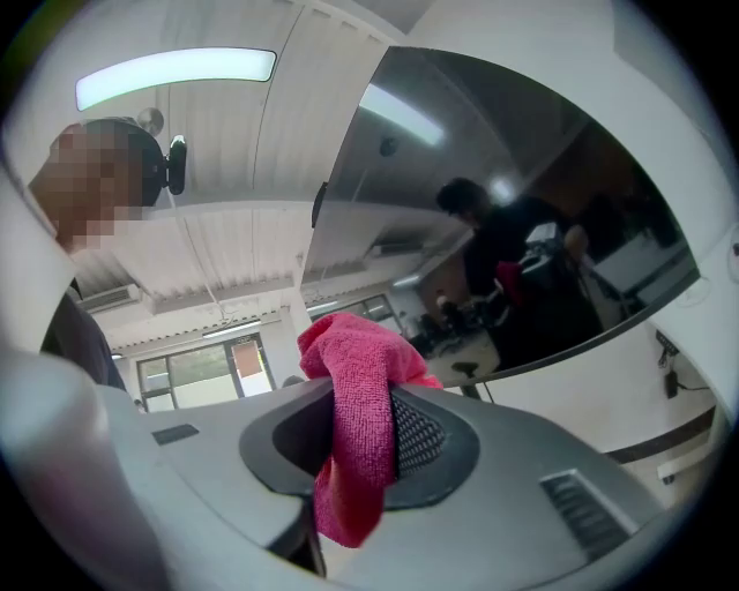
How much distance separates the camera from the spot at pixel column 244, row 254 (meters)? Answer in a sentence.

The spot at pixel column 244, row 254 sits 2.11 m from the camera.

What is the distance between the camera and the spot at pixel column 230, row 367 (meters)? Answer in a sentence.

From the lens, the spot at pixel column 230, row 367 is about 3.03 m away.

Depth-wise, which is further back, the spot at pixel column 329, row 158 or the spot at pixel column 445, row 193? Answer in a sentence.

Between the spot at pixel column 329, row 158 and the spot at pixel column 445, row 193, the more distant from the lens is the spot at pixel column 329, row 158.

Identify the one closer to the camera: the spot at pixel column 325, row 217 or the spot at pixel column 295, row 143. Answer in a sentence.

In this photo, of the spot at pixel column 325, row 217 and the spot at pixel column 295, row 143, the one closer to the camera is the spot at pixel column 325, row 217.

how far away is the spot at pixel column 493, row 278 from the camera in this shot
In meters, please. Answer in a sentence.

The picture puts the spot at pixel column 493, row 278 at a depth of 0.22 m.

what's the real distance the spot at pixel column 329, row 158 to the spot at pixel column 244, row 254
In meters, please. Answer in a sentence.

In the real scene, the spot at pixel column 329, row 158 and the spot at pixel column 244, row 254 are separated by 1.67 m, point to point.

